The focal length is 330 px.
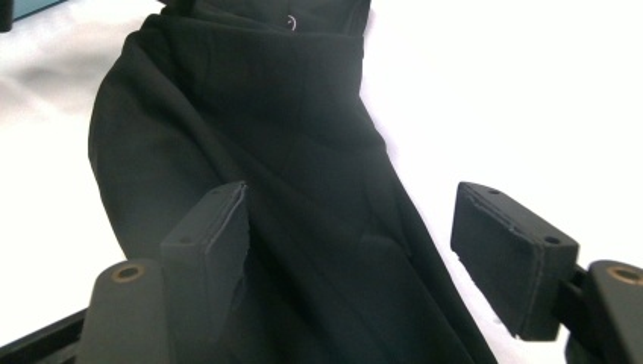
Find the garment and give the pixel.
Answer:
(266, 91)

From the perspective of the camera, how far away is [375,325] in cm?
14.2

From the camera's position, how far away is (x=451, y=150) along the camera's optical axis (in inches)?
7.60

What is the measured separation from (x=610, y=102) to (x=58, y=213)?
0.333 metres

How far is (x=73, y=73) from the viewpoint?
0.811ft

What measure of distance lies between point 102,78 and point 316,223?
0.200 m

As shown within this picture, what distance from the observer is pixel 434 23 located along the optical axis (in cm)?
26.3

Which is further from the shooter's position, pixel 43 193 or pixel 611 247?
pixel 43 193

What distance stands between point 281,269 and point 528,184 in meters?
0.138

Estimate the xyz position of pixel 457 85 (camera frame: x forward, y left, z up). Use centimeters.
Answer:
(22.3, -9.3, 6.5)

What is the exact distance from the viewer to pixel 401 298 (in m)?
0.146

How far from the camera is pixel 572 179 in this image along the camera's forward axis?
175mm

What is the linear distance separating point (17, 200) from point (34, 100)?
0.087m

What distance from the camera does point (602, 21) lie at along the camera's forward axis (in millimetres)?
251

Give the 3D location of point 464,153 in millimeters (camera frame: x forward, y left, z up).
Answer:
(191, -84, 16)

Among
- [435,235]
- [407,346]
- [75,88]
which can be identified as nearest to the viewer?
[407,346]

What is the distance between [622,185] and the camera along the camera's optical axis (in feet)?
0.558

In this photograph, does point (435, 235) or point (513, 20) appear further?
point (513, 20)
